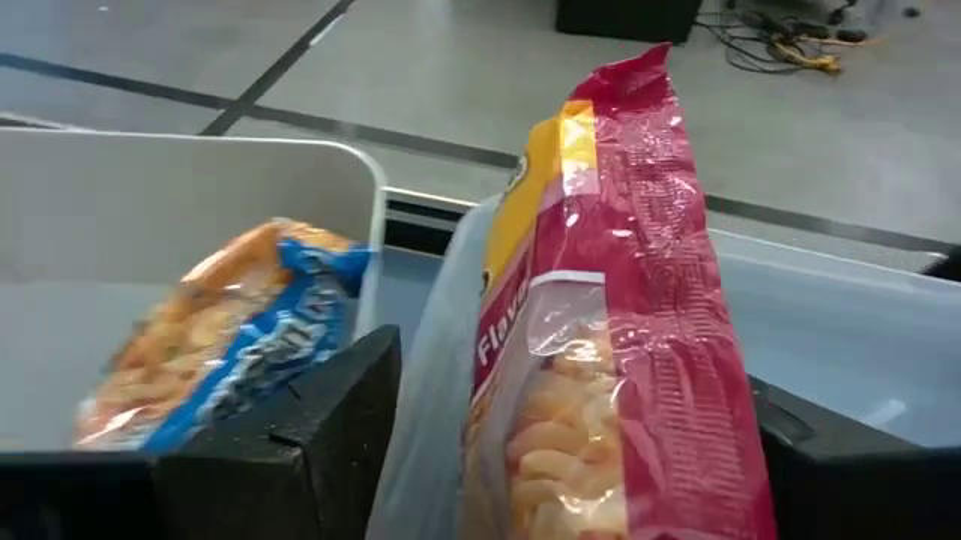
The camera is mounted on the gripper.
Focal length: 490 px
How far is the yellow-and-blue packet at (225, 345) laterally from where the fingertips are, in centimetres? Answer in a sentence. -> The lateral offset of the yellow-and-blue packet at (225, 345) from the gripper fingertips is 6.8 centimeters to the left.
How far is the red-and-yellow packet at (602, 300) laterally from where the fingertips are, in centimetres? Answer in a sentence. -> The lateral offset of the red-and-yellow packet at (602, 300) from the gripper fingertips is 0.8 centimeters to the right.
